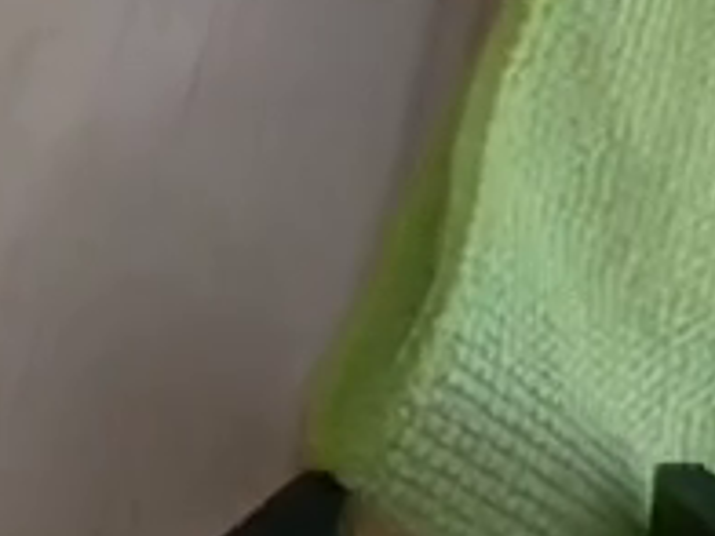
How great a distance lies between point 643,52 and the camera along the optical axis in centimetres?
12.1

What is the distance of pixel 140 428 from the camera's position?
11.3 cm

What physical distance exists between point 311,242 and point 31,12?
3.6 cm

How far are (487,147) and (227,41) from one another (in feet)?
0.099

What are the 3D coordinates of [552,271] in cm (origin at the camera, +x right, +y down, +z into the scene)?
(1.9, 0.0, 11.4)

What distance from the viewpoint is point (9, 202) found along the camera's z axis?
0.116 meters

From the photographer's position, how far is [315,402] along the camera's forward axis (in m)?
0.116

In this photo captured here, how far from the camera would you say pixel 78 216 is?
117 millimetres

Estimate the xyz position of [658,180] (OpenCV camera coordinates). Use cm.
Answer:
(3.1, -0.9, 12.0)

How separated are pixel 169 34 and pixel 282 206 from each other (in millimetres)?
21

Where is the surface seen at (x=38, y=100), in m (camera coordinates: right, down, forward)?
(-0.031, -0.016, 0.119)

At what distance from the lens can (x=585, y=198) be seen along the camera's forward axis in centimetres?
11.7

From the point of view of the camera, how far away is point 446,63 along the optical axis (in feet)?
0.418

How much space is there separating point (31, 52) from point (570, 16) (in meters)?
0.054

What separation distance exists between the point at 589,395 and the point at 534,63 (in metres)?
0.033

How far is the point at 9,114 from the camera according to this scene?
0.118 m

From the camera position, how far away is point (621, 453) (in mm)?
112
